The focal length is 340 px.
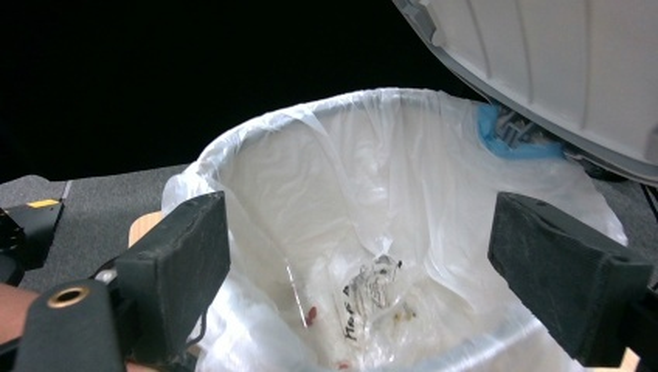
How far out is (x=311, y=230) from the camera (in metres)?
0.322

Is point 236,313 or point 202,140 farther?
point 202,140

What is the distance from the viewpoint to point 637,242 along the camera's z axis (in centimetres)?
126.5

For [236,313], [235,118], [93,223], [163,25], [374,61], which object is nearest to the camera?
[236,313]

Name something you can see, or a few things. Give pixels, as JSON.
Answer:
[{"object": "crumpled clear bag", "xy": [371, 292]}]

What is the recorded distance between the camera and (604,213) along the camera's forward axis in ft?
0.546

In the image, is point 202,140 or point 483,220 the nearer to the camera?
point 483,220

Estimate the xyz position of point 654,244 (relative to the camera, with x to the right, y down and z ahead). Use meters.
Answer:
(1.223, 0.220, 1.261)

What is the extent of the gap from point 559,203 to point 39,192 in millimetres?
1802

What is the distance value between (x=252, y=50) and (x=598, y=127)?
94.9cm

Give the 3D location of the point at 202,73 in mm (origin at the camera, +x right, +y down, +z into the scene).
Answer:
(-380, -338, 1013)

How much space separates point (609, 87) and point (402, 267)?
0.226 meters

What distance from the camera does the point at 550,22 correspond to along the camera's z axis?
0.482 ft

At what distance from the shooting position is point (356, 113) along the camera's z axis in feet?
0.842

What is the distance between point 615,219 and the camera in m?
0.164

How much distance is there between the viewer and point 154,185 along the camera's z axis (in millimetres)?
1441

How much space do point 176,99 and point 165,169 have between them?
536 mm

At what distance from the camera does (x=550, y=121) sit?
19.0 cm
